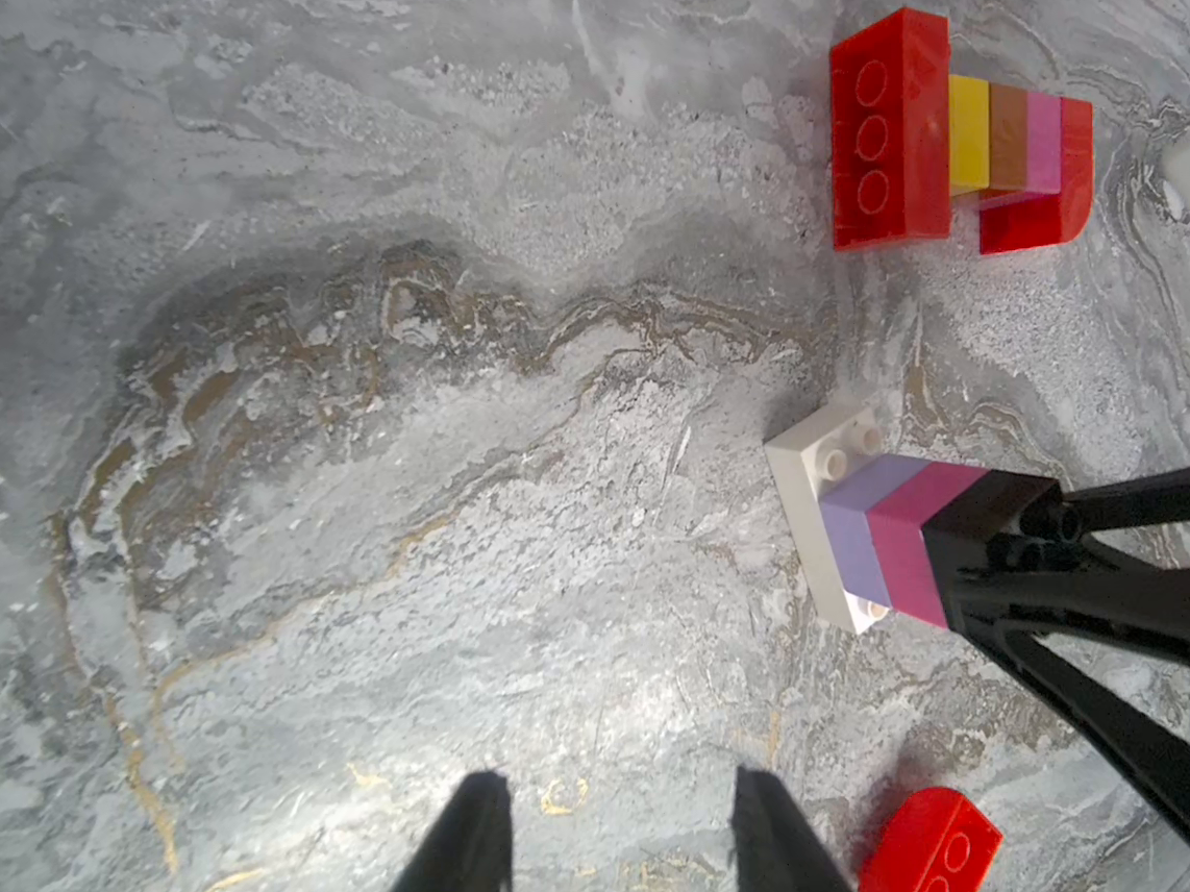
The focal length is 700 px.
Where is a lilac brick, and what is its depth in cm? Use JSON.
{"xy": [860, 492], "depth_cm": 21.5}
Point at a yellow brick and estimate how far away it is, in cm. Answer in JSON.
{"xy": [964, 89], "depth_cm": 21.9}
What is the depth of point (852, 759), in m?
0.258
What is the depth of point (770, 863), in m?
0.079
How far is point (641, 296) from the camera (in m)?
0.206
